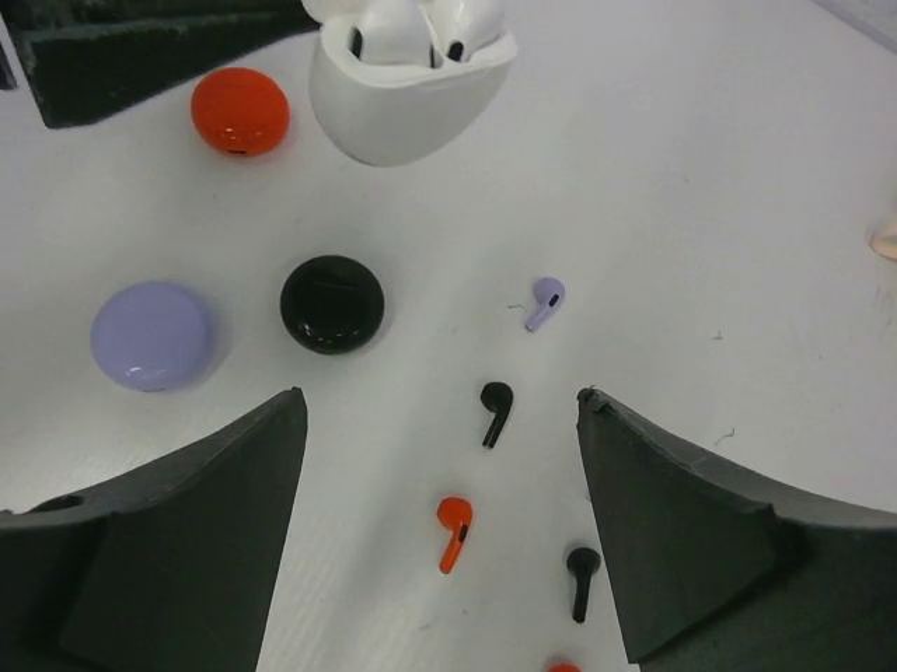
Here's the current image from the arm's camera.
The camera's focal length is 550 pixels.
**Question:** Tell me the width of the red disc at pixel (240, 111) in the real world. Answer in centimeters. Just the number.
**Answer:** 4.8

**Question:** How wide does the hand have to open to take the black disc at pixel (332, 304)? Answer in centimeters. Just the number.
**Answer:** 4.7

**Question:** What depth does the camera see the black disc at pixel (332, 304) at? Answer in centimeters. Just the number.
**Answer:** 25.3

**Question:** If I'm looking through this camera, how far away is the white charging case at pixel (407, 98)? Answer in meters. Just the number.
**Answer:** 0.109

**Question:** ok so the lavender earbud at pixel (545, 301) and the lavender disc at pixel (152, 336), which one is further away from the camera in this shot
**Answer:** lavender earbud

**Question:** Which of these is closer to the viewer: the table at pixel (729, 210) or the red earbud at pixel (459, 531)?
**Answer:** red earbud

